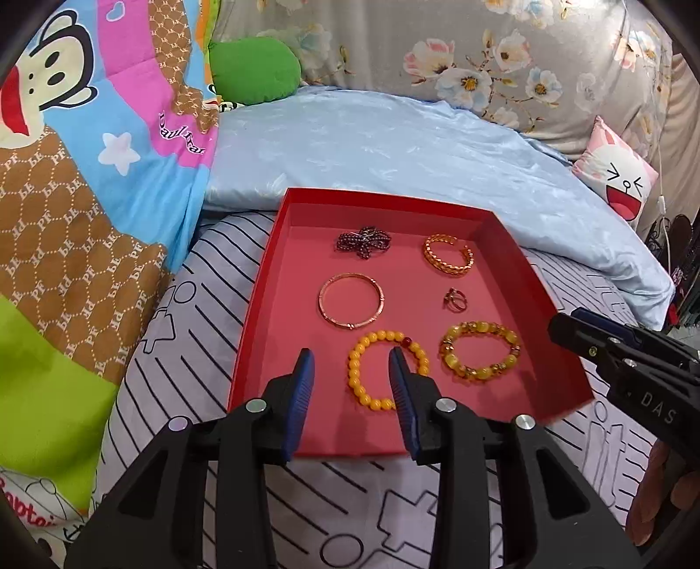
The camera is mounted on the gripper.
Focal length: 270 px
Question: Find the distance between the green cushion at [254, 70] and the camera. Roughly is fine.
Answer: 582 mm

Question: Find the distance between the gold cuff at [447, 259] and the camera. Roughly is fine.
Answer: 281 mm

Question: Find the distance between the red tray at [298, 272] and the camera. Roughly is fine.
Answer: 246 mm

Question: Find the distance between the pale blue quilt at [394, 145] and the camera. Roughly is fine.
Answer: 433 mm

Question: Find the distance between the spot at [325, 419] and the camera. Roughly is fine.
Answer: 159 mm

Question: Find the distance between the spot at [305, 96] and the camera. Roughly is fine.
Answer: 695 mm

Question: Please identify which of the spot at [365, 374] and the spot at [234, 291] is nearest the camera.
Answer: the spot at [365, 374]

